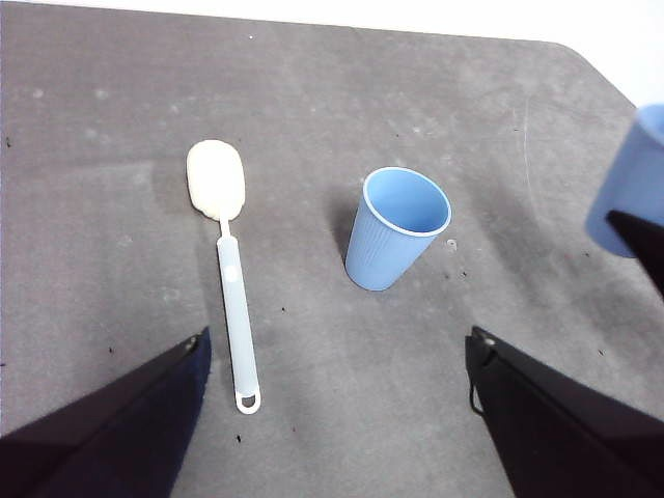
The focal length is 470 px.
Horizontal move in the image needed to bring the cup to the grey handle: left.
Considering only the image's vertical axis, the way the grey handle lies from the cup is down.
